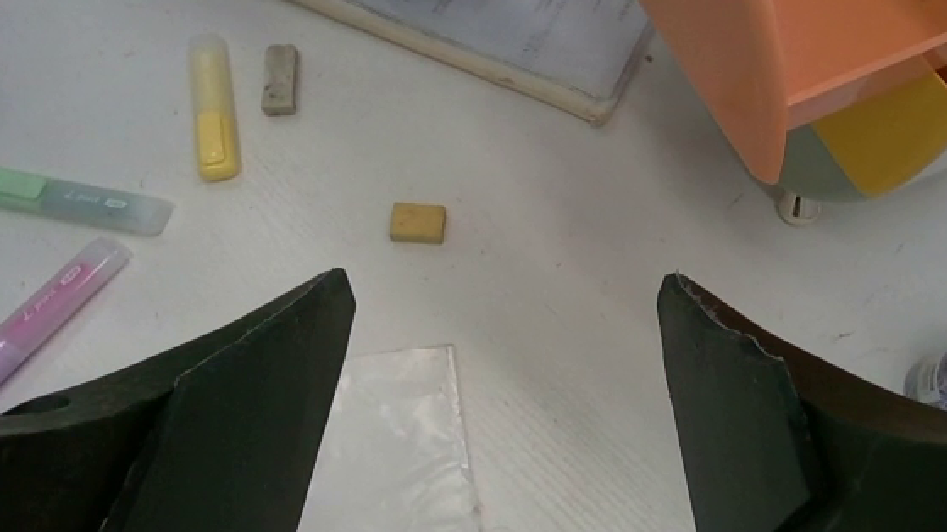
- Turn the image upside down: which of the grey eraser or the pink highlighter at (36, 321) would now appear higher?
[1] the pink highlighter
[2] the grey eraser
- 1
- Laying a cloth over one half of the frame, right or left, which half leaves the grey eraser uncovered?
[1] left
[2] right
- 2
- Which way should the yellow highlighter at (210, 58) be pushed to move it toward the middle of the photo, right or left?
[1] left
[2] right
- 2
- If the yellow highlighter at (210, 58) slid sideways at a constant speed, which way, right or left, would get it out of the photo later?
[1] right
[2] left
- 1
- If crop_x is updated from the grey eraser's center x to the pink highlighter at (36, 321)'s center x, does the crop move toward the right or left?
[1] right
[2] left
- 2
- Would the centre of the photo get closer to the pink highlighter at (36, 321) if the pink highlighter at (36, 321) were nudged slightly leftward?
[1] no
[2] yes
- 1
